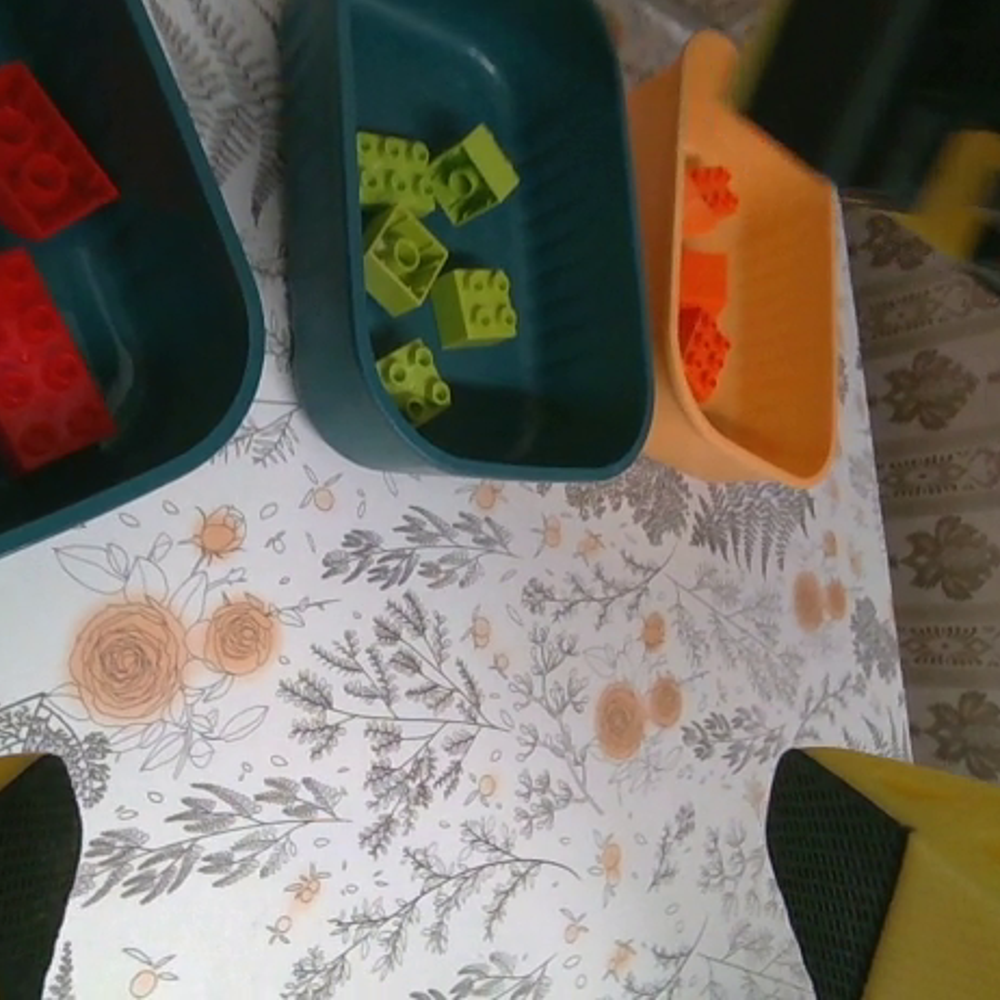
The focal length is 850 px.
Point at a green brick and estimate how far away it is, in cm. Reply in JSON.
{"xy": [410, 377], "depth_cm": 34.6}
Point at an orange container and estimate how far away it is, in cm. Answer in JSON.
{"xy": [767, 427], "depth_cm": 50.9}
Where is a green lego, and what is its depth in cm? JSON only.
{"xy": [472, 176], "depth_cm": 37.7}
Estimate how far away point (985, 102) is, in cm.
18.1
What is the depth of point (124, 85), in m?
0.26
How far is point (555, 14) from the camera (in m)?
0.39
